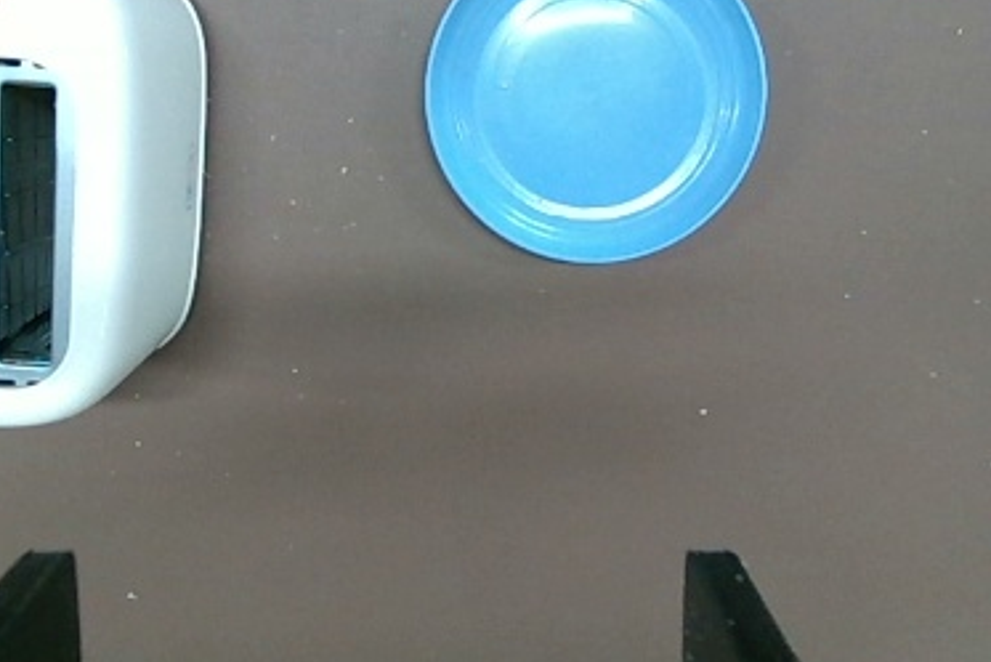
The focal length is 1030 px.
Would the hand remain short of the toaster at (110,176) following a 20 in forward move along its axis? Write 1 for yes and 0 for no.
0

hmm, the toaster at (110,176)... left of my hand or right?
Left

The toaster at (110,176) relative to the end effector axis, up/down, as seen from the wrist camera (inches)?
Up by 1.5 in

